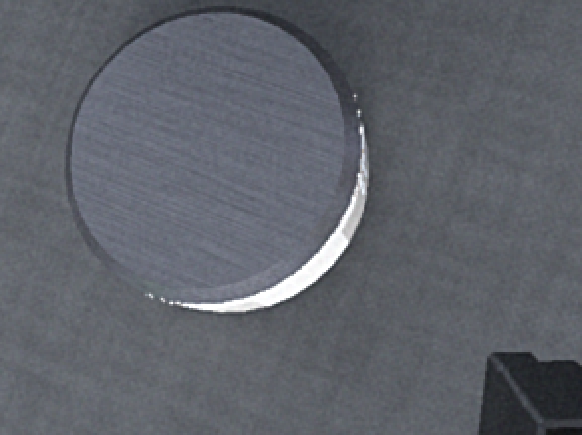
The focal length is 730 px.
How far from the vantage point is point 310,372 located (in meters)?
0.214

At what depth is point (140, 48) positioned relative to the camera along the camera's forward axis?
0.204 meters

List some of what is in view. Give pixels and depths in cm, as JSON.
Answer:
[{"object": "can", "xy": [217, 159], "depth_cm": 19.4}]

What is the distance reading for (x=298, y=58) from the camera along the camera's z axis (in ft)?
0.640

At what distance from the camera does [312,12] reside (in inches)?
9.24

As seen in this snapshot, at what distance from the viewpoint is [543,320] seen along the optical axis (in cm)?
20.6
